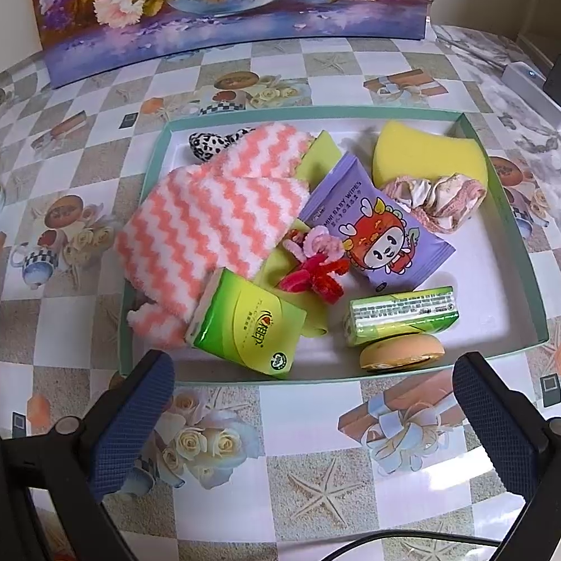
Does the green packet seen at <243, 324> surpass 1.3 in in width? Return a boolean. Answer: true
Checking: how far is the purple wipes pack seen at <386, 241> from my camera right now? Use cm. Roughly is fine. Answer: approx. 22 cm
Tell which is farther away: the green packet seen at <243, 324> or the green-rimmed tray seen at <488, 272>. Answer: the green-rimmed tray
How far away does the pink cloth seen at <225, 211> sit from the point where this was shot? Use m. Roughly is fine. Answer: approx. 0.21 m
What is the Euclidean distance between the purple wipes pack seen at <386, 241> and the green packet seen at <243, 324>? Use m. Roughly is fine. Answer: approx. 0.11 m
